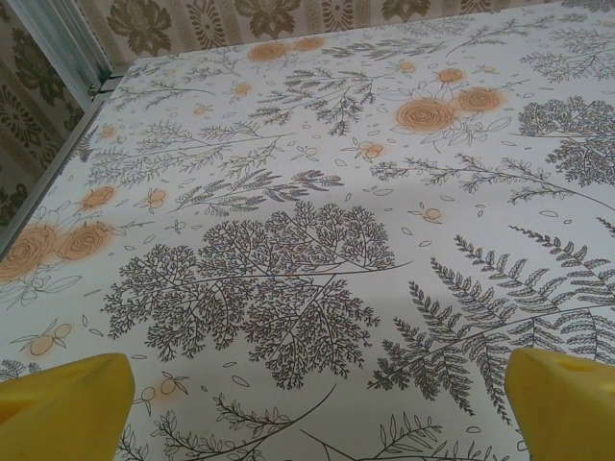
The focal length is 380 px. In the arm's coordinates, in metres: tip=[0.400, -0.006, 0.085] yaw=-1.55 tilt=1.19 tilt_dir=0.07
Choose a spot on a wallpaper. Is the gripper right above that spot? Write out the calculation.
Wallpaper: pixel (319, 230)
Where the gripper would land: (340, 437)
Offset right in the picture ≈ -0.005 m
Offset up in the picture ≈ 0.104 m
Picture right, in the arm's axes = (cos(yaw), sin(yaw)) = (cos(-1.55), sin(-1.55)) = (0.021, -1.000)
Picture up, in the arm's axes = (-sin(yaw), cos(yaw)) = (1.000, 0.021)
Move = offset right * picture right + offset up * picture up = -0.005 * (0.021, -1.000) + 0.104 * (1.000, 0.021) = (0.104, 0.007) m
Target = tip + move = (0.400, -0.006) + (0.104, 0.007) = (0.504, 0.001) m
Length of the move = sqrt(0.104^2 + 0.007^2) = 0.104 m
Lined up (within 0.02 m)? 0.104 >= 0.02, so no
